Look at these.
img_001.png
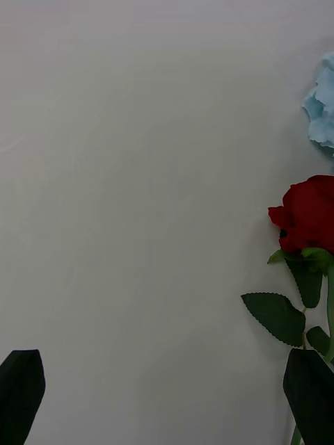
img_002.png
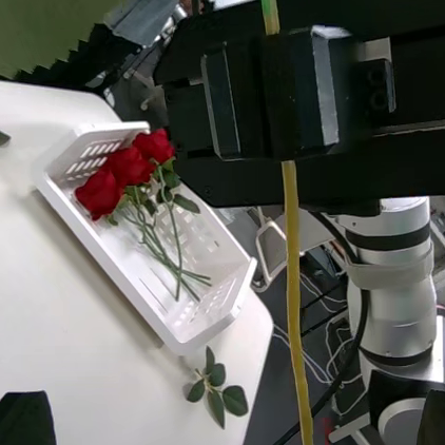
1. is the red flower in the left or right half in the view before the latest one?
right
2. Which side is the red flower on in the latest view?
left
